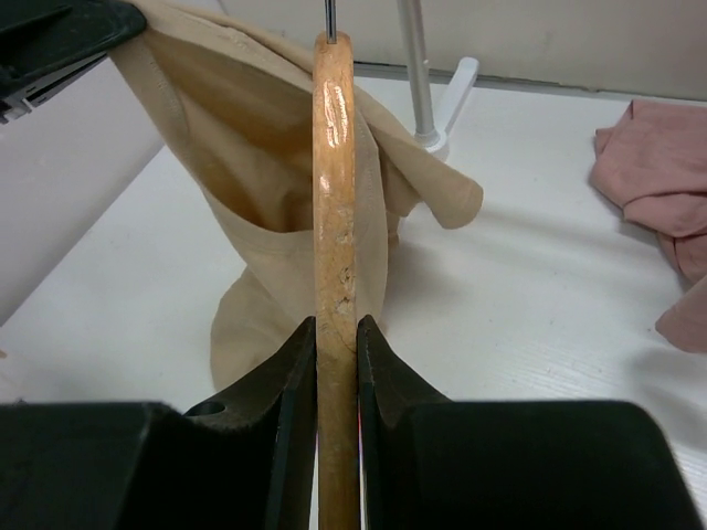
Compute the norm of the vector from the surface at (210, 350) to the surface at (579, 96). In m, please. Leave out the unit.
0.611
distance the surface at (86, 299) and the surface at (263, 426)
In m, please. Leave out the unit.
0.702
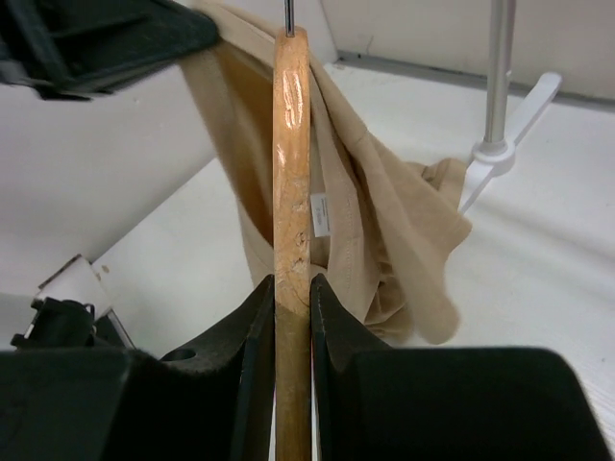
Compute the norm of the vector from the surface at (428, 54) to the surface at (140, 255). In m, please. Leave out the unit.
0.676
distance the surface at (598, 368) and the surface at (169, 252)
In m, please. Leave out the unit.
0.617
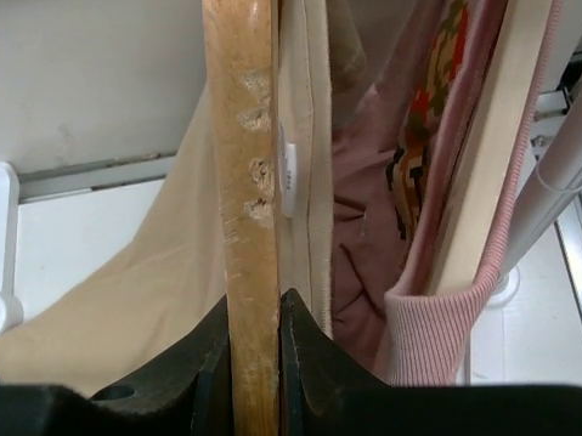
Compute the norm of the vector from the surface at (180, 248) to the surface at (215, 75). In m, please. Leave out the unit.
0.429
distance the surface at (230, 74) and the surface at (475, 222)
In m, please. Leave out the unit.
0.092
